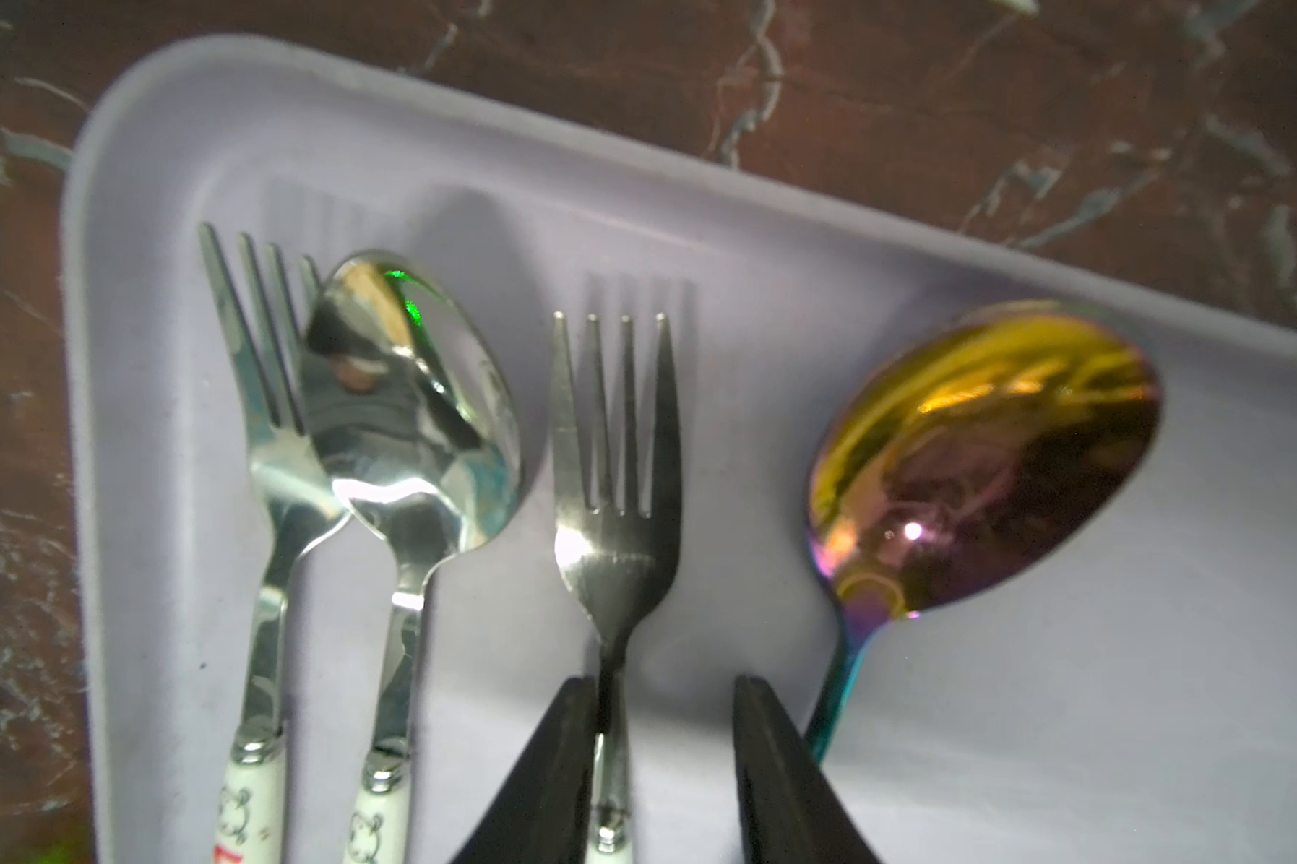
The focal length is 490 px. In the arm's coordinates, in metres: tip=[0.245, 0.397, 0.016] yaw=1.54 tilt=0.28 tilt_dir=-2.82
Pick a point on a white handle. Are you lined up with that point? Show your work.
White handle: pixel (251, 792)
Going straight down, the gripper lands at: (666, 696)
Gap right in the image ≈ -0.086 m
Gap up in the image ≈ -0.023 m
Image right, in the arm's axes = (cos(yaw), sin(yaw)) = (cos(1.54), sin(1.54)) = (0.031, 1.000)
Image up, in the arm's axes = (-sin(yaw), cos(yaw)) = (-1.000, 0.031)
Move = gap right × image right + gap up × image up = -0.086 × (0.031, 1.000) + (-0.023) × (-1.000, 0.031) = (0.020, -0.087) m
Target = tip + move = (0.245, 0.397) + (0.020, -0.087) = (0.265, 0.310) m
Distance to move = √(0.020² + (-0.087)²) = 0.089 m
Lined up (within 0.02 m)? 0.089 ≥ 0.02, so no
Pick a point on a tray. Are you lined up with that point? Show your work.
Tray: pixel (1123, 711)
Going straight down, the gripper lands at: (666, 696)
Gap right in the image ≈ 0.084 m
Gap up in the image ≈ 0.005 m (measured parallel to the ground, though from here the point appears below the landing spot)
Image right, in the arm's axes = (cos(yaw), sin(yaw)) = (cos(1.54), sin(1.54)) = (0.031, 1.000)
Image up, in the arm's axes = (-sin(yaw), cos(yaw)) = (-1.000, 0.031)
Move = gap right × image right + gap up × image up = 0.084 × (0.031, 1.000) + 0.005 × (-1.000, 0.031) = (-0.002, 0.084) m
Target = tip + move = (0.245, 0.397) + (-0.002, 0.084) = (0.243, 0.481) m
Distance to move = √((-0.002)² + 0.084²) = 0.084 m
Lined up (within 0.02 m)? 0.084 ≥ 0.02, so no
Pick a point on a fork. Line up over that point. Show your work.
Fork: pixel (290, 482)
Going straight down, the gripper lands at: (666, 696)
Gap right in the image ≈ -0.071 m
Gap up in the image ≈ 0.040 m
Image right, in the arm's axes = (cos(yaw), sin(yaw)) = (cos(1.54), sin(1.54)) = (0.031, 1.000)
Image up, in the arm's axes = (-sin(yaw), cos(yaw)) = (-1.000, 0.031)
Move = gap right × image right + gap up × image up = -0.071 × (0.031, 1.000) + 0.040 × (-1.000, 0.031) = (-0.042, -0.070) m
Target = tip + move = (0.245, 0.397) + (-0.042, -0.070) = (0.203, 0.327) m
Distance to move = √((-0.042)² + (-0.070)²) = 0.082 m
Already lined up (within 0.02 m)? 0.082 ≥ 0.02, so no
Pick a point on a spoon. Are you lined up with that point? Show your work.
Spoon: pixel (998, 431)
Going straight down, the gripper lands at: (666, 696)
Gap right in the image ≈ 0.044 m
Gap up in the image ≈ 0.056 m
Image right, in the arm's axes = (cos(yaw), sin(yaw)) = (cos(1.54), sin(1.54)) = (0.031, 1.000)
Image up, in the arm's axes = (-sin(yaw), cos(yaw)) = (-1.000, 0.031)
Move = gap right × image right + gap up × image up = 0.044 × (0.031, 1.000) + 0.056 × (-1.000, 0.031) = (-0.055, 0.046) m
Target = tip + move = (0.245, 0.397) + (-0.055, 0.046) = (0.190, 0.443) m
Distance to move = √((-0.055)² + 0.046²) = 0.072 m
Lined up (within 0.02 m)? 0.072 ≥ 0.02, so no
